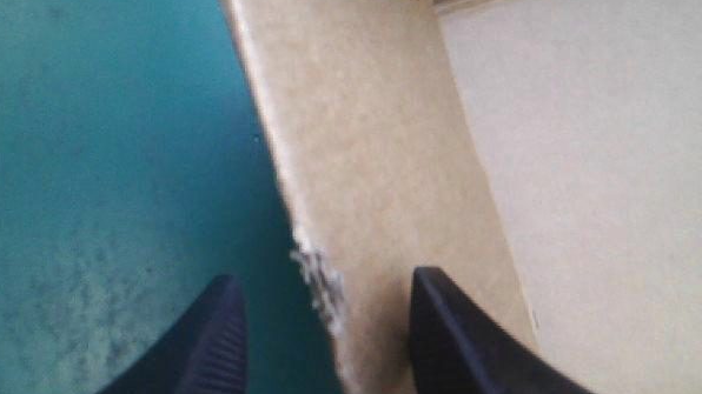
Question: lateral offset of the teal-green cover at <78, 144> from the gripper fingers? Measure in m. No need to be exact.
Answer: 0.09 metres left to line up with the teal-green cover at <78, 144>.

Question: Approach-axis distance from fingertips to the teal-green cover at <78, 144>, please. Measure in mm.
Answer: The teal-green cover at <78, 144>: 112 millimetres.

